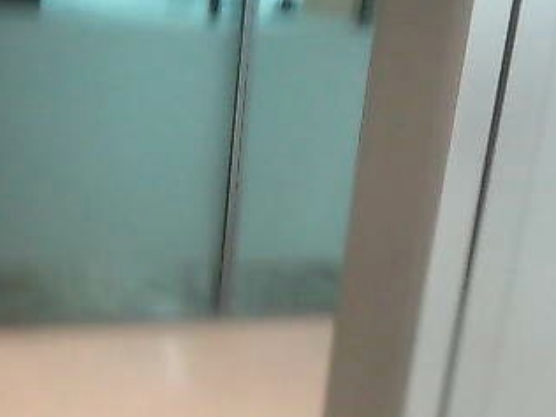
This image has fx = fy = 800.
* **3D distance between point x=102, y=58 and point x=34, y=358:** 102 centimetres
* **depth to point x=34, y=358:** 254 centimetres
* **range to point x=132, y=44:** 265 centimetres
* **Distance (point x=2, y=20, point x=81, y=294):** 99 centimetres
* **lens-to-point x=18, y=41 distance:** 251 centimetres
